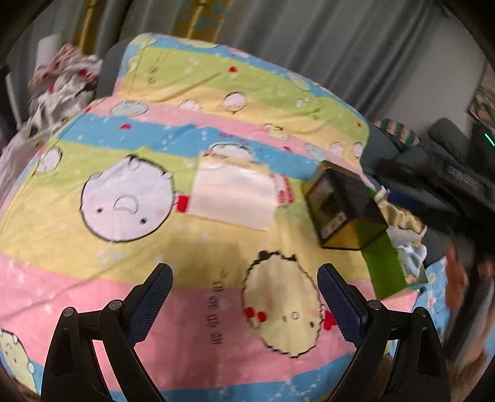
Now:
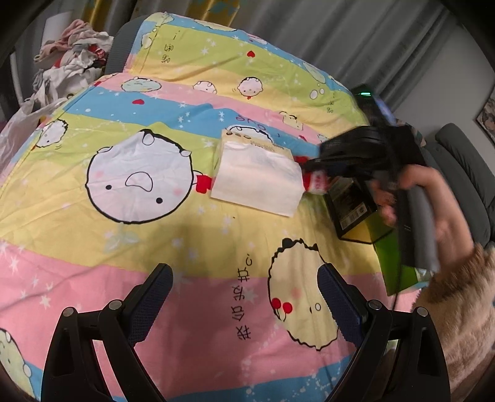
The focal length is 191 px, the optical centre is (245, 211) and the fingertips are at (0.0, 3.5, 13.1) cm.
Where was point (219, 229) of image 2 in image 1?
[196, 244]
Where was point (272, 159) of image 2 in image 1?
[245, 176]
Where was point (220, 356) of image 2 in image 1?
[195, 358]
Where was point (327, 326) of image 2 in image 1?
[305, 334]
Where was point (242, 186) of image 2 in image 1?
[217, 204]
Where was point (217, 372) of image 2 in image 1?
[193, 372]
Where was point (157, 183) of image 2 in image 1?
[141, 204]
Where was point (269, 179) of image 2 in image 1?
[244, 196]
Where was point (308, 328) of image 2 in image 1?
[282, 336]
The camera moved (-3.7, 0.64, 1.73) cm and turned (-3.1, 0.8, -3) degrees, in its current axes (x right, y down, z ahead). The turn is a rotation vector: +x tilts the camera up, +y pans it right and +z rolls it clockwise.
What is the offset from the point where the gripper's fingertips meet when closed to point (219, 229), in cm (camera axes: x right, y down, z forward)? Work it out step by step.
Same point in image 1: (196, 244)
Lens distortion: small
With the camera's turn undone = (196, 244) rotated by (3.1, -0.8, 3) degrees = (192, 231)
Disparity in x = 192 − 219 = -27 px
Pixels from centre = 192 − 245 = -53 px
Depth = (focal length × move right − pixels from centre × move ahead) / disparity = (191 × (-3.7) − (-53) × 1.73) / (-27) = (-706.7 − (-91.69)) / (-27) = -615.01 / (-27) = 22.8 cm
Right of the camera = (x − centre x) × depth / focal length = (219 − 245) × 22.8 / 191 = -3.1 cm
Down from the camera = (y − centre y) × depth / focal length = (229 − 211) × 22.8 / 191 = 2.1 cm
Offset = (right, down, depth) − fingertips = (-3.1, 2.1, 22.8) − (0.0, 3.5, 13.1) = (-3.1, -1.4, 9.7) cm
Is that point where the fingertips would close? no
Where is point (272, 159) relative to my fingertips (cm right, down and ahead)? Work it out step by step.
Same point in image 1: (245, 176)
Lens distortion: small
With the camera's turn undone = (245, 176) rotated by (3.1, -0.8, 3) degrees = (244, 165)
Disparity in x = 244 − 272 = -28 px
Pixels from centre = 244 − 245 = -1 px
Depth = (focal length × move right − pixels from centre × move ahead) / disparity = (191 × (-3.7) − (-1) × 1.73) / (-28) = (-706.7 − (-1.73)) / (-28) = -704.97 / (-28) = 25.2 cm
Right of the camera ≈ 3.7 cm
Down from the camera ≈ -7.2 cm
Offset = (right, down, depth) − fingertips = (3.7, -7.2, 25.2) − (0.0, 3.5, 13.1) = (3.7, -10.7, 12.1) cm
Is that point where the fingertips would close? no
